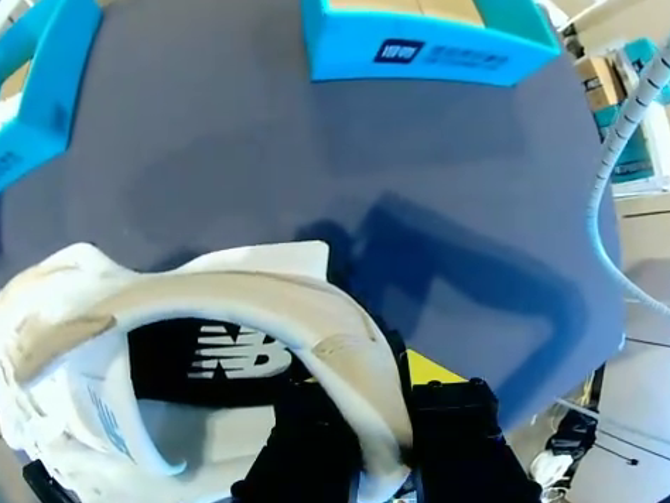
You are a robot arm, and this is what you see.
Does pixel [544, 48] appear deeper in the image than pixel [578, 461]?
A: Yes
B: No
B
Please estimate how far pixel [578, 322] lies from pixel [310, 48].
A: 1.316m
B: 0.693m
B
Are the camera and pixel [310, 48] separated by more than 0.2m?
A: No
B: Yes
B
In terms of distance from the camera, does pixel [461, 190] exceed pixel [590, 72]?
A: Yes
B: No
B
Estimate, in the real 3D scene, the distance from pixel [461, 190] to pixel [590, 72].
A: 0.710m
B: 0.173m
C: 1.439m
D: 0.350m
C
